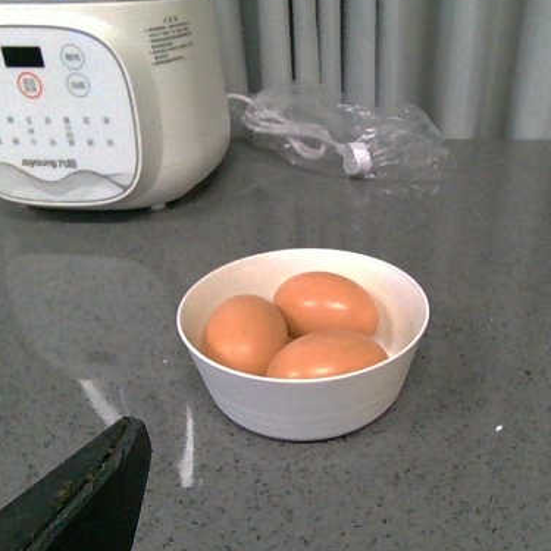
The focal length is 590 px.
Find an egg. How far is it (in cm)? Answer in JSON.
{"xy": [316, 301], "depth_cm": 29.2}
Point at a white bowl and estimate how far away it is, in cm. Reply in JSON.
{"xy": [313, 409], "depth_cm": 23.9}
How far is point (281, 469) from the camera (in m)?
0.248
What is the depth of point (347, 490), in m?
0.239
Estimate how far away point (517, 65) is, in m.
0.675
